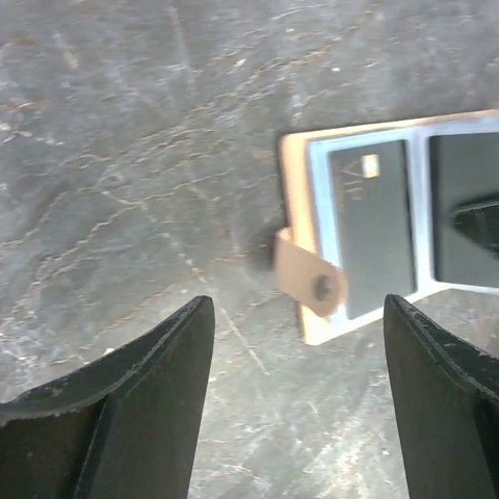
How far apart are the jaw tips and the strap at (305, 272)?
42 millimeters.
